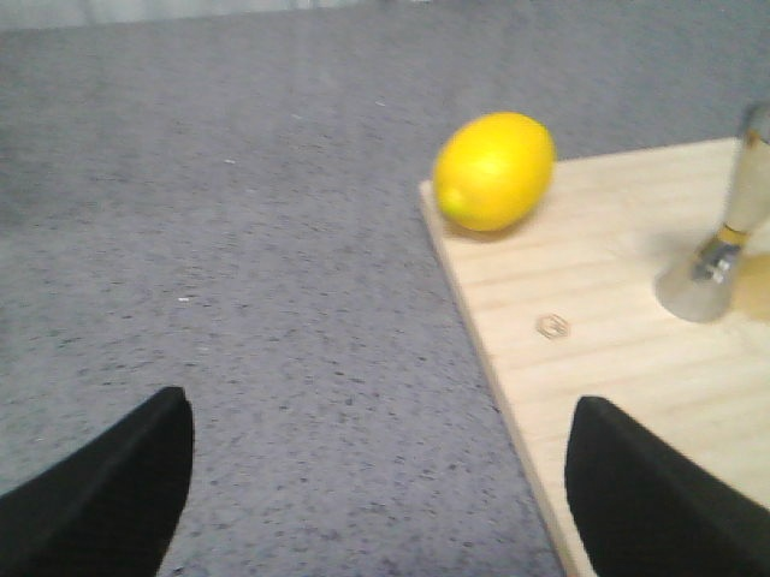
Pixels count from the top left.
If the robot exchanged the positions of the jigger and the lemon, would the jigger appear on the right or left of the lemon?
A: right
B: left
B
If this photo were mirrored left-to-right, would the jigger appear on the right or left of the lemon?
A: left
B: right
A
